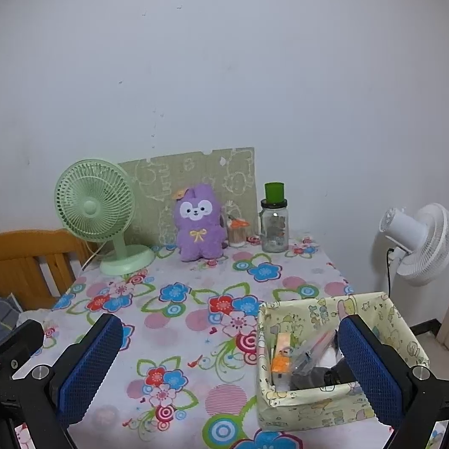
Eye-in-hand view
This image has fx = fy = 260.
I'm curious how wide the purple plush toy at (x=202, y=235) is.
A: 128 millimeters B: 191 millimeters C: 286 millimeters D: 85 millimeters
-> A
What's the depth of the white fan at (x=425, y=239) in this frame?
A: 656 millimeters B: 1478 millimeters C: 2219 millimeters D: 984 millimeters
-> A
I'm wondering how far the wooden headboard at (x=9, y=256) is from the white fan at (x=425, y=239).
A: 3165 millimeters B: 1533 millimeters
-> B
Find the distance between the purple plush toy at (x=202, y=235) and the camera.
A: 1538 millimeters B: 2279 millimeters C: 701 millimeters D: 1038 millimeters
-> C
